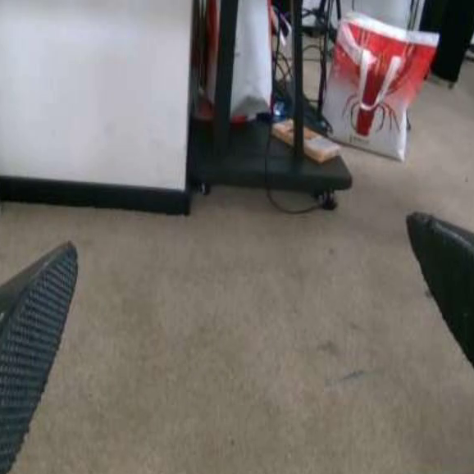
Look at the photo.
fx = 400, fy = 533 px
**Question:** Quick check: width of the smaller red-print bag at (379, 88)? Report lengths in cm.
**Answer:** 27.1 centimeters

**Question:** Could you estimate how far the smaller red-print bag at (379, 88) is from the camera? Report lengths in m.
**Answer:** 1.238 meters

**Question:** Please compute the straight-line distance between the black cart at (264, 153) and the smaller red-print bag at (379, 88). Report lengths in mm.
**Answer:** 456 millimeters

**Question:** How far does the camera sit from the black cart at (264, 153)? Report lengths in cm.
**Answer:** 105.6 centimeters

